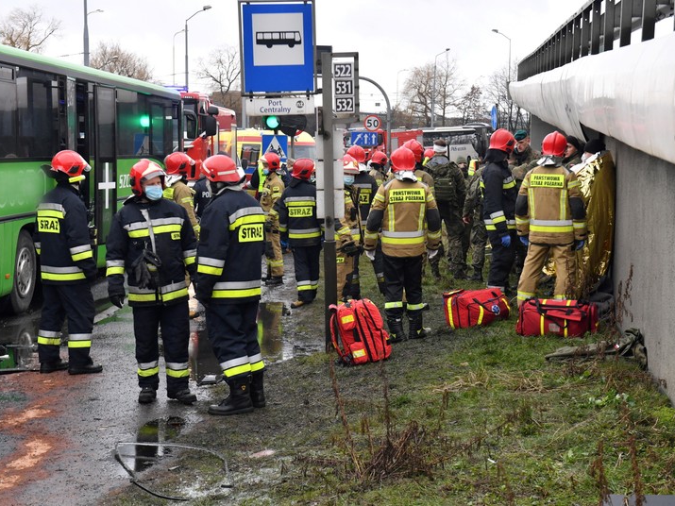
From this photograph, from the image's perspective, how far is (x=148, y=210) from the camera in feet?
26.5

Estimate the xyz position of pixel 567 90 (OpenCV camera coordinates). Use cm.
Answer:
(266, -188, 1116)

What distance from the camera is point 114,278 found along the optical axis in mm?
8004

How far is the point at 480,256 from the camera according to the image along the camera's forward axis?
13.6 meters

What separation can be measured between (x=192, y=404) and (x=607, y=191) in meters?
4.71

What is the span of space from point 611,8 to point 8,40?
5554 cm

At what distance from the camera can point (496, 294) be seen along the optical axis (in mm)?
9998

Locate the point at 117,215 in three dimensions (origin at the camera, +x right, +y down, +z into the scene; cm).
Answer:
(-183, -31, 813)

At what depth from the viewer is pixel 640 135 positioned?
6094 mm

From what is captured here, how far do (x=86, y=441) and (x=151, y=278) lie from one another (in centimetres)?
149

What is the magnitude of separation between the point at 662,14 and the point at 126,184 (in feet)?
34.0

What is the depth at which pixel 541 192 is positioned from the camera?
961cm

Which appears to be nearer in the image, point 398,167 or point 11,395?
point 11,395

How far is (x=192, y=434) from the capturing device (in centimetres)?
711

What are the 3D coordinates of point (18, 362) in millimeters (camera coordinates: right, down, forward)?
(-3170, 1093, 9710)

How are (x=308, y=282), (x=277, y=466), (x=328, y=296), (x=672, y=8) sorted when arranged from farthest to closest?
(x=308, y=282) > (x=328, y=296) > (x=672, y=8) > (x=277, y=466)

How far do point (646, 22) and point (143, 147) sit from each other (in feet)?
36.8

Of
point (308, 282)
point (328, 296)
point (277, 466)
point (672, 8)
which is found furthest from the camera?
point (308, 282)

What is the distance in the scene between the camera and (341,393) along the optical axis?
788 centimetres

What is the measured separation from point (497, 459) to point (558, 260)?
14.9ft

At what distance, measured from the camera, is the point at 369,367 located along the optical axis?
8754mm

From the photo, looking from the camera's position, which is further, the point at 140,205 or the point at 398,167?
the point at 398,167
